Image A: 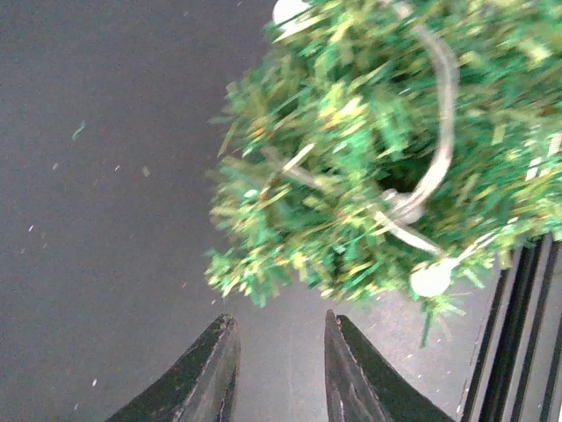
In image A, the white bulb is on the right.
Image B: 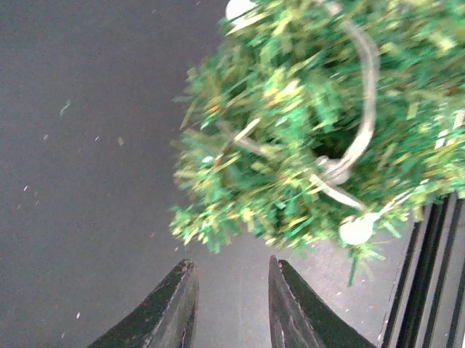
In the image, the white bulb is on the right.
